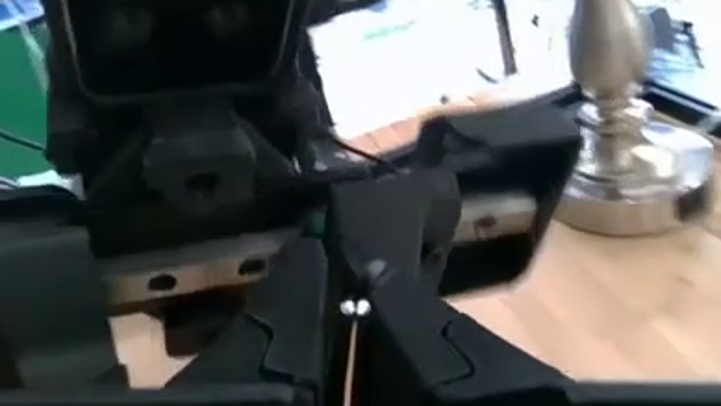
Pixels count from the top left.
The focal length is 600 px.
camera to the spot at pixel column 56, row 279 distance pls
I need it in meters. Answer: 0.10
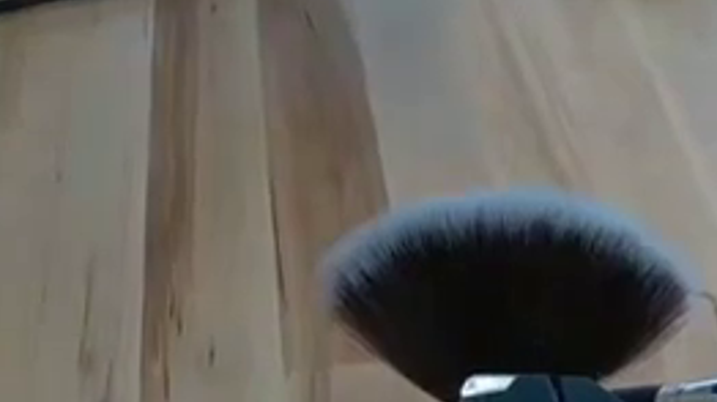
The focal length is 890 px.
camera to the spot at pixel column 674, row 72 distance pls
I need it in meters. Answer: 0.41
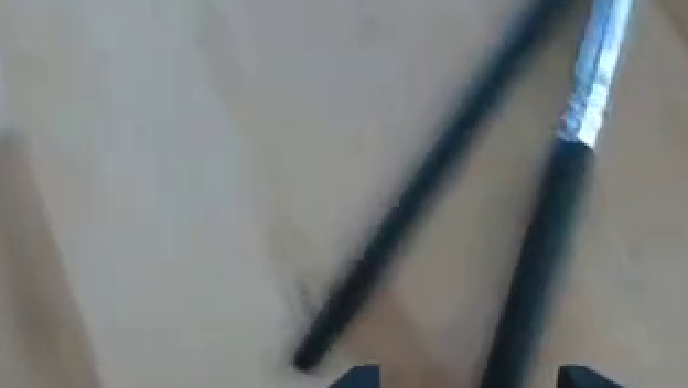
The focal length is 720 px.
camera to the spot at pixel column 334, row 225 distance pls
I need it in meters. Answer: 0.13
